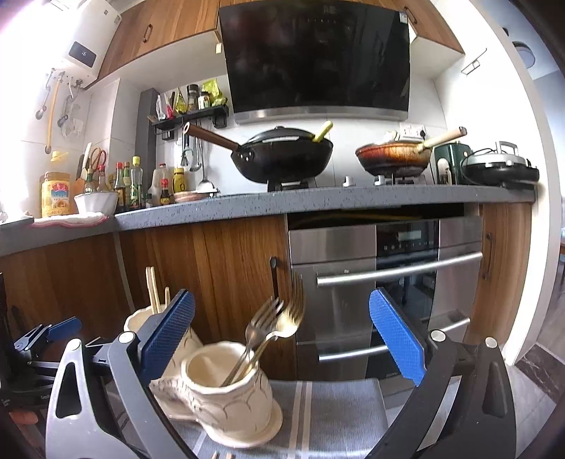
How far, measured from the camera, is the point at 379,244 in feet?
1.51

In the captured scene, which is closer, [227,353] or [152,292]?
[227,353]

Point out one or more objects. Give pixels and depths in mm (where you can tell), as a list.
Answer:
- steel oven [384,282]
- black wok [283,155]: 608 mm
- grey countertop [317,199]: 428 mm
- frying pan [391,157]: 637 mm

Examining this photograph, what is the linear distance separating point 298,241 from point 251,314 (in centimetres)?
21.0

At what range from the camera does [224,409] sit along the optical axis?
14.2cm

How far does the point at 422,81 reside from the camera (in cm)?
88.8

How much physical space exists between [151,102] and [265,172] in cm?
88.8

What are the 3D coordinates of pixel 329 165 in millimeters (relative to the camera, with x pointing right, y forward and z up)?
(242, 996, 321)

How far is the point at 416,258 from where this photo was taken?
46.0 centimetres

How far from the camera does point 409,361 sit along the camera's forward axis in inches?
2.41

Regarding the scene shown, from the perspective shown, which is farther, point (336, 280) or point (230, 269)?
point (230, 269)

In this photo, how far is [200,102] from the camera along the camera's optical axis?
86.1 cm

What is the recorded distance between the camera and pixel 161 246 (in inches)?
19.10

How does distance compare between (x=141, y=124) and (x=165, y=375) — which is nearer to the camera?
(x=165, y=375)

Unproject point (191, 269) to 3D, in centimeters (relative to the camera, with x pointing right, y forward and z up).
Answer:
(-21.2, 48.8, -9.1)

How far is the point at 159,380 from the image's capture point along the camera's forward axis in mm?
165

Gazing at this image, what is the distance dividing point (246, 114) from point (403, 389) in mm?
1316

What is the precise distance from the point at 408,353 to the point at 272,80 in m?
1.04
